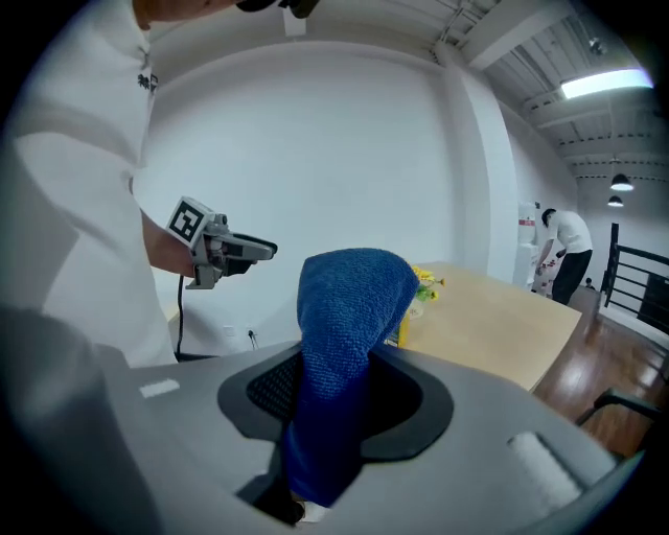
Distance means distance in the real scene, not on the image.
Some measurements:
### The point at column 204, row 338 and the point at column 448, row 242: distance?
The estimated distance from the point at column 448, row 242 to the point at column 204, row 338 is 2294 mm.

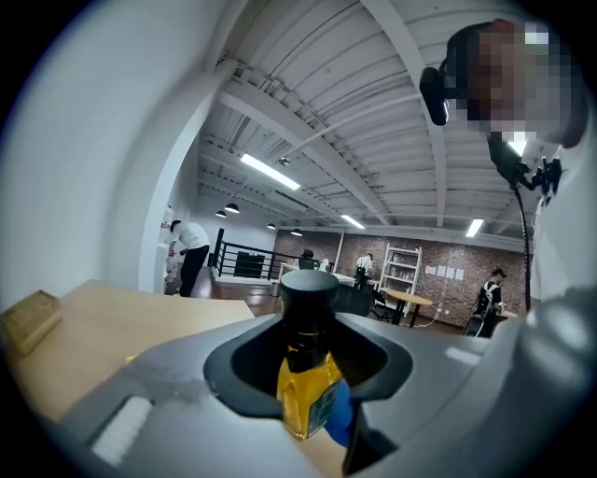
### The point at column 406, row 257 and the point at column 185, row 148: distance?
The estimated distance from the point at column 185, row 148 to the point at column 406, row 257 is 5425 mm.

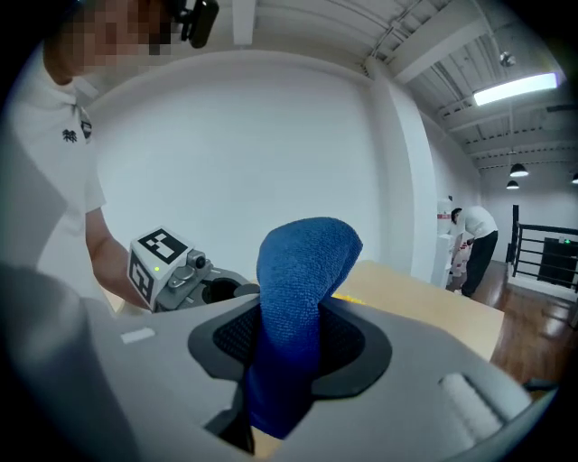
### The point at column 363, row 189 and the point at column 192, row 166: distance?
The estimated distance from the point at column 192, row 166 to the point at column 363, row 189 is 1293 mm.

